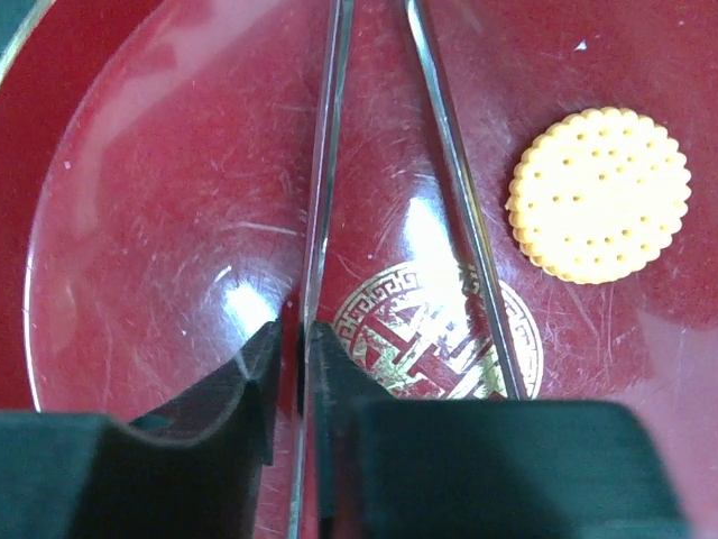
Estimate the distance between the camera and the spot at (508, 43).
14.5 cm
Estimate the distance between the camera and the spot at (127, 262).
15.5 cm
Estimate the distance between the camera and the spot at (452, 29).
14.4 cm
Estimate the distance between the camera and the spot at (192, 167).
15.0 cm
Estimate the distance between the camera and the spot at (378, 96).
14.7 cm
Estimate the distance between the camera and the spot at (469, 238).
15.3 cm
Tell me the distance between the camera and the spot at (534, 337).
15.8 cm
